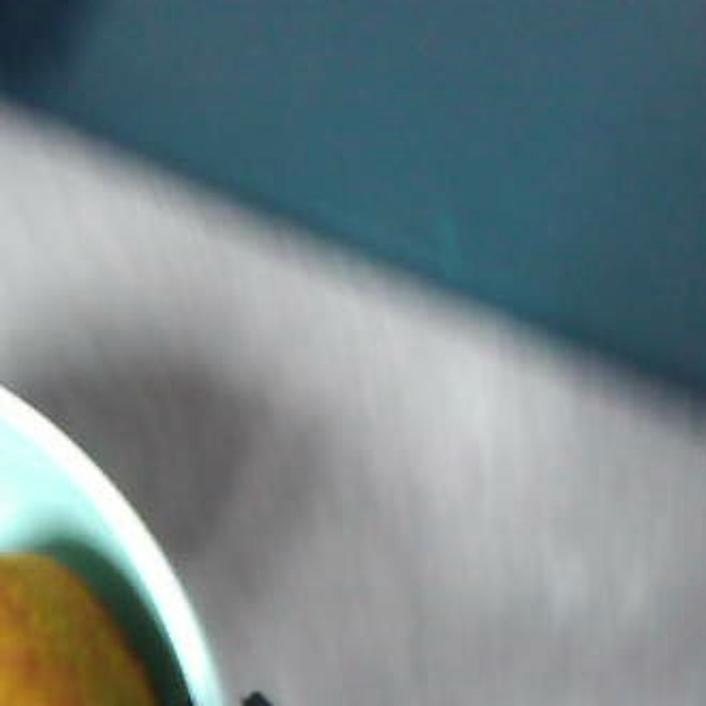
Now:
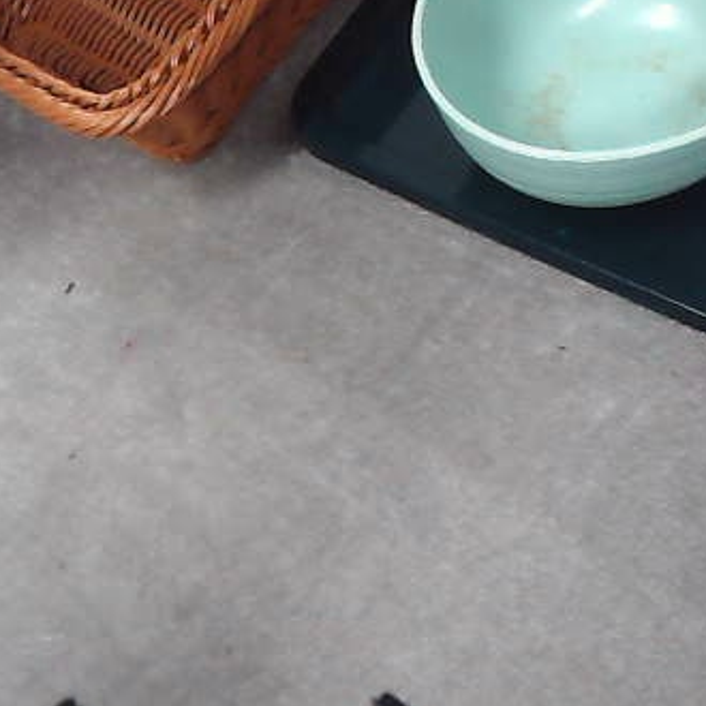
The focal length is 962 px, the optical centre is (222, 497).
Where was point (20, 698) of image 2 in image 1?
out of view
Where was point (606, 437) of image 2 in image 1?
[583, 644]
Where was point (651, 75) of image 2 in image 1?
out of view
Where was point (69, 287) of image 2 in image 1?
out of view
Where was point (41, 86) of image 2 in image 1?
out of view
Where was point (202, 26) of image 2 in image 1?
out of view
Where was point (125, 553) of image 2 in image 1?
out of view
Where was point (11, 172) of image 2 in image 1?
out of view
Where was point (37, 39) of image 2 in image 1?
out of view
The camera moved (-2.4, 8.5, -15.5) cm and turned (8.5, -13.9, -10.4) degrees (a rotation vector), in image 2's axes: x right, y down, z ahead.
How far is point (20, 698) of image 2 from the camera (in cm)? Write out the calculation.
Match in image 1: out of view, so can't triangulate
Depth by eye ≈ 34.2 cm
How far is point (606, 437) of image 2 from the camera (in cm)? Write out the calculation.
Match in image 1: (583, 644)
Lens distortion: small
Corrected for the turn = (583, 644) rotated by (-8.5, 13.9, 10.4) degrees = (850, 924)
Disparity in y = 924 − 437 = 487 px
Pixels from centre = 924 − 497 = 427 px
Depth = (focal length × move down − pixels from centre × move ahead) ÷ disparity = (962 × 8.5 − 427 × (-15.5)) ÷ 487 = (8177 − (-6618.5)) ÷ 487 = 14795.5 ÷ 487 = 30.4 cm
